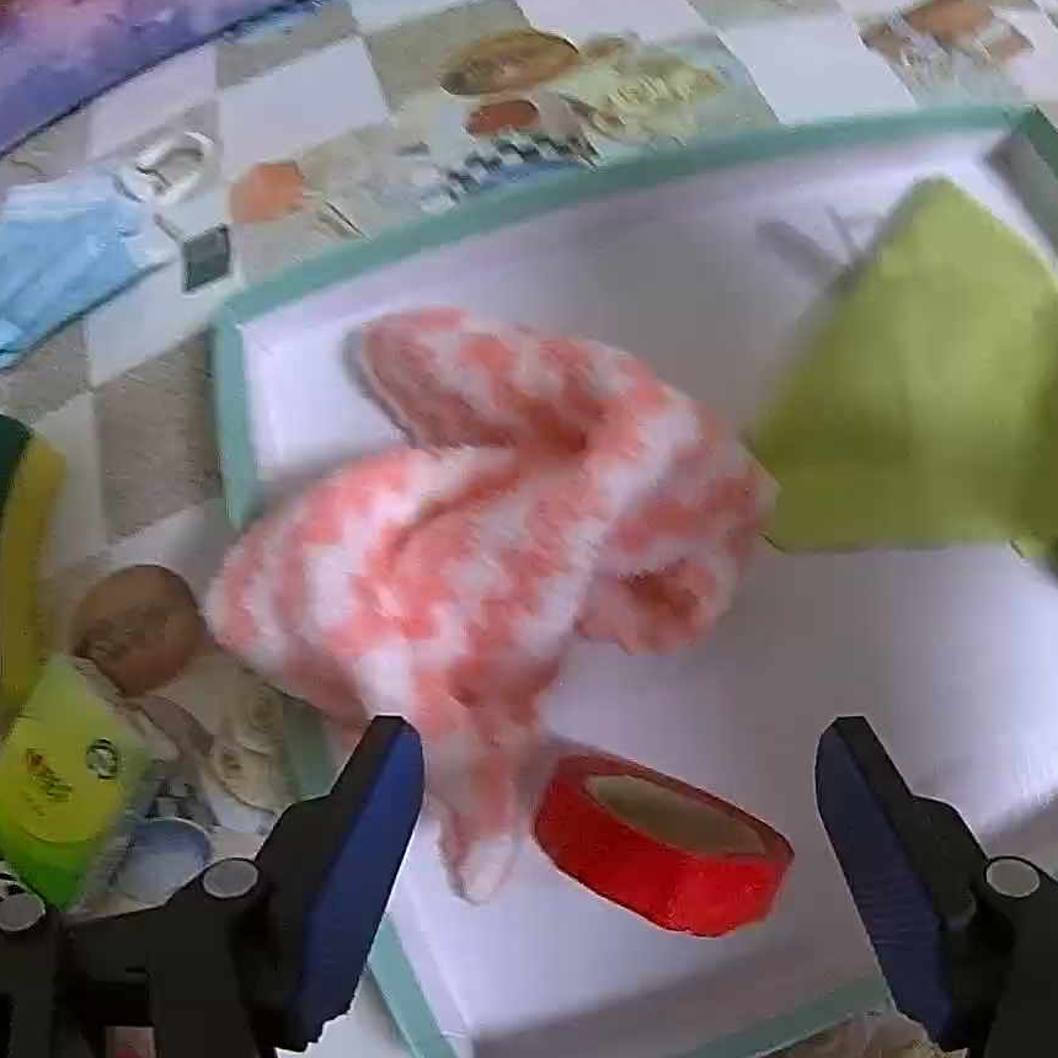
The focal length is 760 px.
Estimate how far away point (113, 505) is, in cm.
20.3
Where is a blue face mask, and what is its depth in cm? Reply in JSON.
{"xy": [53, 271], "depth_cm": 19.7}
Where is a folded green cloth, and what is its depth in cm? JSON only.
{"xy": [951, 394], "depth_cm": 20.3}
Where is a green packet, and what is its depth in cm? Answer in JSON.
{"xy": [59, 787], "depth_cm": 15.8}
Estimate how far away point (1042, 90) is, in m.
0.259
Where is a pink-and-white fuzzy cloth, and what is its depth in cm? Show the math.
Position in the image: (484, 541)
Edges: (335, 716), (632, 358)
Size in pixels = sqrt((632 - 335)**2 + (716 - 358)**2) = 465 px
Physical size ~ 9.8 cm
Depth = focal length * physical size / size in pixels = 760 * 9.8 / 465 = 16.0 cm
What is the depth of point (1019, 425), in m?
0.199
